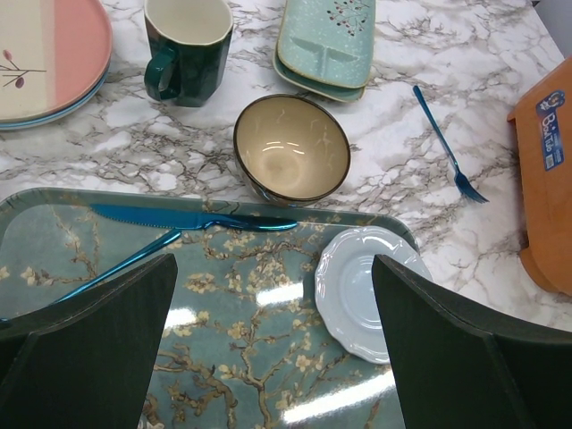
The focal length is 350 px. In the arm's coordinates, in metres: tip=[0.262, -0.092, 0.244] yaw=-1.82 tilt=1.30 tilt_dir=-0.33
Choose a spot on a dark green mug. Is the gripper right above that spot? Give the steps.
Dark green mug: pixel (189, 31)
Spot straight below the gripper: (221, 324)
Gap right in the picture ≈ -0.061 m
Gap up in the picture ≈ 0.255 m
Picture right, in the arm's axes = (cos(yaw), sin(yaw)) = (cos(-1.82), sin(-1.82)) = (-0.247, -0.969)
Picture up, in the arm's axes = (-sin(yaw), cos(yaw)) = (0.969, -0.247)
Move = gap right · picture right + gap up · picture up = -0.061 · (-0.247, -0.969) + 0.255 · (0.969, -0.247) = (0.262, -0.004) m
New position = tip + move = (0.262, -0.092) + (0.262, -0.004) = (0.524, -0.096) m
Length of the move = √(0.262² + (-0.004)²) = 0.262 m
Lined up (within 0.02 m)? 0.262 ≥ 0.02, so no
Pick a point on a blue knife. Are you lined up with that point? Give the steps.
Blue knife: pixel (159, 218)
Spot straight below the gripper: (221, 324)
Gap right in the picture ≈ -0.072 m
Gap up in the picture ≈ 0.104 m
Picture right, in the arm's axes = (cos(yaw), sin(yaw)) = (cos(-1.82), sin(-1.82)) = (-0.247, -0.969)
Picture up, in the arm's axes = (-sin(yaw), cos(yaw)) = (0.969, -0.247)
Move = gap right · picture right + gap up · picture up = -0.072 · (-0.247, -0.969) + 0.104 · (0.969, -0.247) = (0.119, 0.044) m
New position = tip + move = (0.262, -0.092) + (0.119, 0.044) = (0.381, -0.048) m
Length of the move = √(0.119² + 0.044²) = 0.127 m
Lined up (within 0.02 m)? 0.127 ≥ 0.02, so no
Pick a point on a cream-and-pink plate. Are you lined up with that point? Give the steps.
Cream-and-pink plate: pixel (54, 40)
Spot straight below the gripper: (221, 324)
Gap right in the picture ≈ -0.213 m
Gap up in the picture ≈ 0.302 m
Picture right, in the arm's axes = (cos(yaw), sin(yaw)) = (cos(-1.82), sin(-1.82)) = (-0.247, -0.969)
Picture up, in the arm's axes = (-sin(yaw), cos(yaw)) = (0.969, -0.247)
Move = gap right · picture right + gap up · picture up = -0.213 · (-0.247, -0.969) + 0.302 · (0.969, -0.247) = (0.345, 0.132) m
New position = tip + move = (0.262, -0.092) + (0.345, 0.132) = (0.607, 0.040) m
Length of the move = √(0.345² + 0.132²) = 0.369 m
Lined up (within 0.02 m)? 0.369 ≥ 0.02, so no
